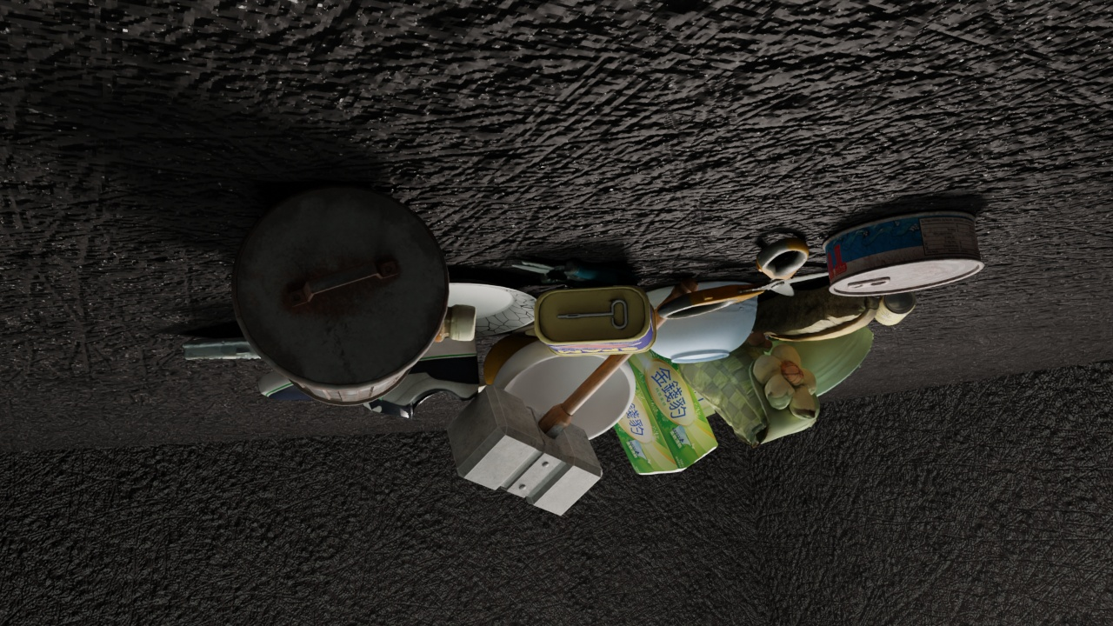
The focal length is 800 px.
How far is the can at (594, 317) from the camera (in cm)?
78.5
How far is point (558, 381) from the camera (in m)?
0.934
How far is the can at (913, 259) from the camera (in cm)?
72.6
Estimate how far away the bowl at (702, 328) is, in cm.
92.5
